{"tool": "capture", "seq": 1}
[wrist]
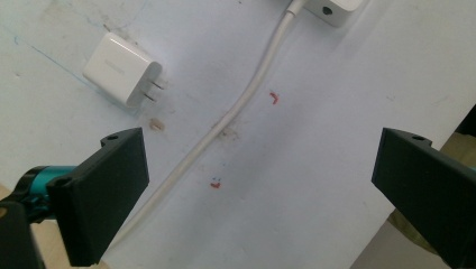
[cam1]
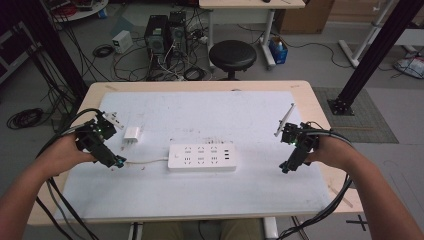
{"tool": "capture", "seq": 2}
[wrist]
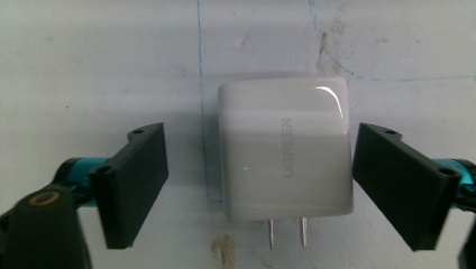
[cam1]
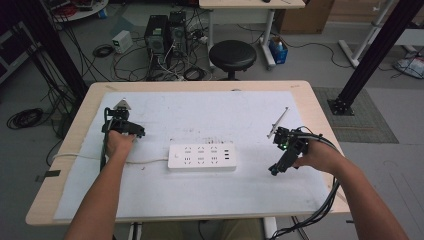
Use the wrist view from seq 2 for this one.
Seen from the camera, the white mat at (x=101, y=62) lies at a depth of 11.5 cm.
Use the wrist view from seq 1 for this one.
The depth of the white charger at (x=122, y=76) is 20.4 cm.
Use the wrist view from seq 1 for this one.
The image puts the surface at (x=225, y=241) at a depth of 22.8 cm.
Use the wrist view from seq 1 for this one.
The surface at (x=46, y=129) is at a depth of 24.1 cm.
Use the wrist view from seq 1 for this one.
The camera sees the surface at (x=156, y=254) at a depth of 23.4 cm.
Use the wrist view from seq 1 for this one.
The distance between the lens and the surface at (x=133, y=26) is 23.1 cm.
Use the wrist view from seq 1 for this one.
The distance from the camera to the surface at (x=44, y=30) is 23.9 cm.
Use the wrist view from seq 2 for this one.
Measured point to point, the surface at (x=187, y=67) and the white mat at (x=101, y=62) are 4.1 cm apart.
